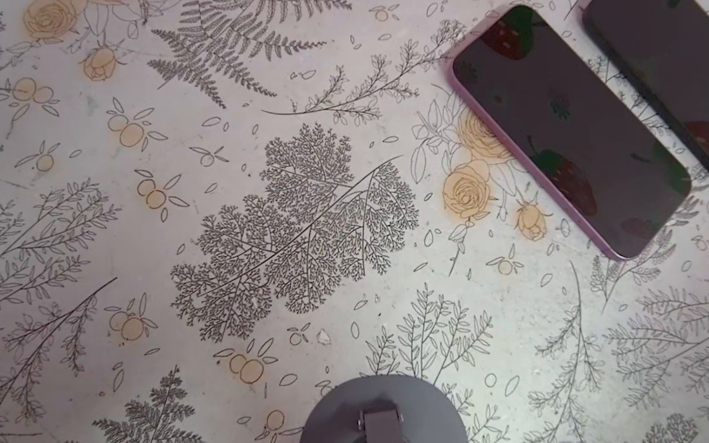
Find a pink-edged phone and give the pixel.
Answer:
(567, 127)

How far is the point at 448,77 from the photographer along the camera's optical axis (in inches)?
9.61

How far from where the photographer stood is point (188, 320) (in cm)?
21.2

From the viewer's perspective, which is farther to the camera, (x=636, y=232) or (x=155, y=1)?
(x=155, y=1)

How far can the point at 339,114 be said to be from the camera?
9.37 inches

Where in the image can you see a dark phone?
(695, 77)

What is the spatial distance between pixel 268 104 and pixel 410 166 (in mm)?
83

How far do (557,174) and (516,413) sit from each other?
0.117 meters

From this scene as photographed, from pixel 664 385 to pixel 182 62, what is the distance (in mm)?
298

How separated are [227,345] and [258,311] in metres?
0.020

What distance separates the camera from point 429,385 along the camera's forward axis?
0.208m

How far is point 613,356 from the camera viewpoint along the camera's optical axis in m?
0.213

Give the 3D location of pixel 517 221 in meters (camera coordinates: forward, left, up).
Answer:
(0.227, -0.088, 0.000)

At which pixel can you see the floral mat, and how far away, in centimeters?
(253, 148), 23.2 centimeters

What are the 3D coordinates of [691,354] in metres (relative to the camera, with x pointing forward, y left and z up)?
(0.214, -0.177, -0.065)

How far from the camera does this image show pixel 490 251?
22.3 centimetres

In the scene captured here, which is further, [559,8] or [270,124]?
[559,8]

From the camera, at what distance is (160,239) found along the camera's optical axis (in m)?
0.221

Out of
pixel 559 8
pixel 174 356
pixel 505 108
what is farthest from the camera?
pixel 559 8

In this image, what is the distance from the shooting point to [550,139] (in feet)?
0.747
